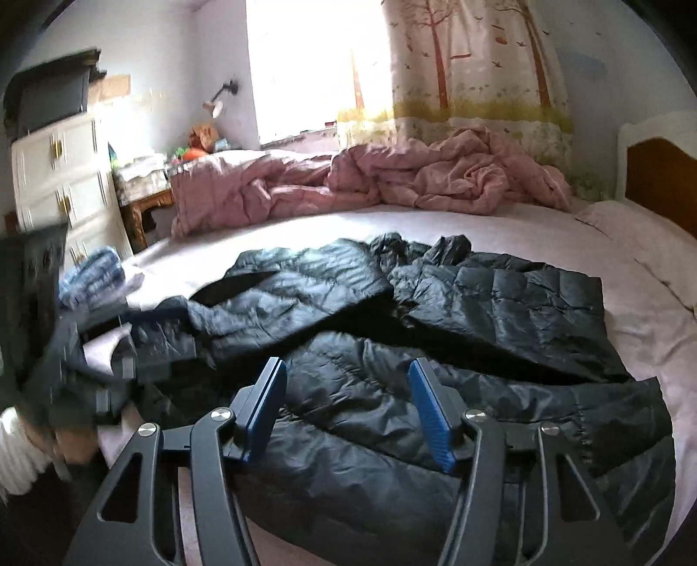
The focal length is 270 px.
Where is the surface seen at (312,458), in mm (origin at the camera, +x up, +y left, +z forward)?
(-86, 18, 122)

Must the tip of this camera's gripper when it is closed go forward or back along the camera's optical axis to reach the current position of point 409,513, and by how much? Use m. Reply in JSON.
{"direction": "back", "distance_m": 0.039}

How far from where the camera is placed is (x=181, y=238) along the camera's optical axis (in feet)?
2.821

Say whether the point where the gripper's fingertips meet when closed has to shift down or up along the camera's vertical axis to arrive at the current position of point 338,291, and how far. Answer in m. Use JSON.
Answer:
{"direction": "up", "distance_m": 0.039}

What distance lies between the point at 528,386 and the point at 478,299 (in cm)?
14.1

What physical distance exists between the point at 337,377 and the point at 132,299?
21.69 inches

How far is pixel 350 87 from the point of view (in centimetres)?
107.9

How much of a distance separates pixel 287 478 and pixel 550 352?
0.213 m

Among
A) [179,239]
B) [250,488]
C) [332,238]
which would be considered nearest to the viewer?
[250,488]

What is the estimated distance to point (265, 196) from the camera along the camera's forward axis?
805mm

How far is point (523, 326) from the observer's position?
215 mm

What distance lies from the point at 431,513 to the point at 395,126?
1371 millimetres

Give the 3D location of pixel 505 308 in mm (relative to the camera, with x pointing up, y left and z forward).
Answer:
(-14, -167, 248)

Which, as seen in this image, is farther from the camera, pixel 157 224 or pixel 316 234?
pixel 157 224

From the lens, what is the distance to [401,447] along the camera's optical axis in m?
0.125

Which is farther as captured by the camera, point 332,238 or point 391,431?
point 332,238

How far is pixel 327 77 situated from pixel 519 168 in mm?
1184

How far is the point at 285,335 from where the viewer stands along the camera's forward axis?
0.681 feet

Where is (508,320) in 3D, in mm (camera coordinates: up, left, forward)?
(-26, -156, 227)

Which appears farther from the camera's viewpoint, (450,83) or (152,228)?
(152,228)

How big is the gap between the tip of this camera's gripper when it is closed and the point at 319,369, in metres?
0.048

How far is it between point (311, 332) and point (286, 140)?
165.9cm

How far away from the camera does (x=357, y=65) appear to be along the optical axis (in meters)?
1.005

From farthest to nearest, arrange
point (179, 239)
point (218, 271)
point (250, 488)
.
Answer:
1. point (179, 239)
2. point (218, 271)
3. point (250, 488)

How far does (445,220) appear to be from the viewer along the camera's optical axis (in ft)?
2.087

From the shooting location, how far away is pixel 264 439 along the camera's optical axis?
79mm

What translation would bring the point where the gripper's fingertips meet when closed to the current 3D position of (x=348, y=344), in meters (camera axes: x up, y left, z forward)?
(0.000, 0.001, 0.065)
